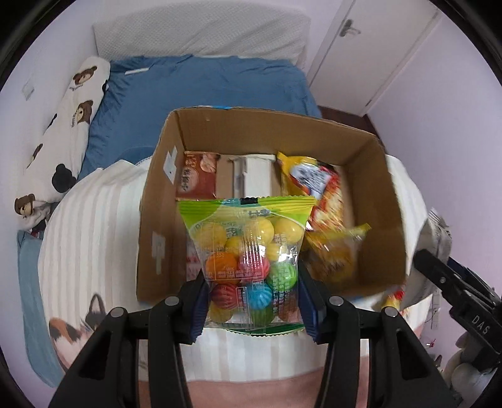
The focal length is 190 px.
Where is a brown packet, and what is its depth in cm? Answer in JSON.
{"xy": [197, 175], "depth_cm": 29.9}
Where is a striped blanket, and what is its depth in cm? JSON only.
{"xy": [94, 226], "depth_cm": 23.8}
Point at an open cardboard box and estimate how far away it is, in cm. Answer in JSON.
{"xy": [157, 219], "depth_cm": 22.0}
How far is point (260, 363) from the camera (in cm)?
23.4
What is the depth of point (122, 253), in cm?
23.9
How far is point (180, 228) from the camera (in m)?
0.278
